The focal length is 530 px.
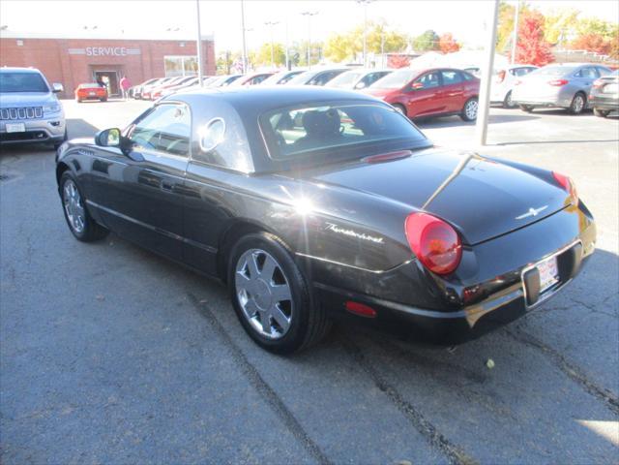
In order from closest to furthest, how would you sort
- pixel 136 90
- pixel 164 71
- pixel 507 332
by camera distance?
pixel 507 332 < pixel 136 90 < pixel 164 71

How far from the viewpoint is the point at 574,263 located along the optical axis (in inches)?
115

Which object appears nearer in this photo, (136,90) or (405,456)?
(405,456)

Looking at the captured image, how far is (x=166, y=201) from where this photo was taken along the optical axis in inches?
148

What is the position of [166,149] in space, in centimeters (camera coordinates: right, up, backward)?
(-105, 61, -388)

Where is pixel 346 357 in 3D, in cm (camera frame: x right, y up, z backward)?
(22, -75, -317)

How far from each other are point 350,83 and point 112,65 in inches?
1754

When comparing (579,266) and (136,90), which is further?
(136,90)

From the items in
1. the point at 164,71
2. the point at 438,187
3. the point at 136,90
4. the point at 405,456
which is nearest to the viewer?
the point at 405,456

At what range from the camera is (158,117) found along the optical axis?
414 centimetres

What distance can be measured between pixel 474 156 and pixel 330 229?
58.7 inches

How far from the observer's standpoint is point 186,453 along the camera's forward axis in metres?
2.41

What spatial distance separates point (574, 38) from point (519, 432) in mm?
82456

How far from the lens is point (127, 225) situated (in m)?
4.38

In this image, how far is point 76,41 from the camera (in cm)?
5062

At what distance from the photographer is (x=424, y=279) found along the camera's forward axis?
2.37 meters

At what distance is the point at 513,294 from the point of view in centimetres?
254

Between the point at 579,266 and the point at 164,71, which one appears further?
the point at 164,71

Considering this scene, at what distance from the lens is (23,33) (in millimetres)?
48656

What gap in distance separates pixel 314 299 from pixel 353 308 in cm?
27

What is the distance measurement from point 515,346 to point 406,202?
1.31 meters

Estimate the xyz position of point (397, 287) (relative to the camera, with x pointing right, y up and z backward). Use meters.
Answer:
(0.41, -0.25, -2.45)

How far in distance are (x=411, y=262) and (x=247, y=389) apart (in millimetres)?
1183
